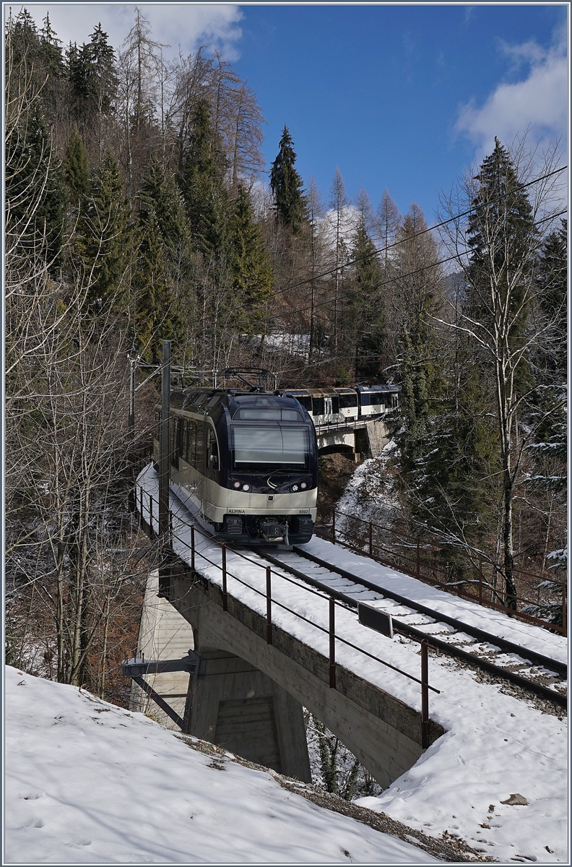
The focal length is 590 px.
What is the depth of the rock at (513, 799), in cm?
500.4
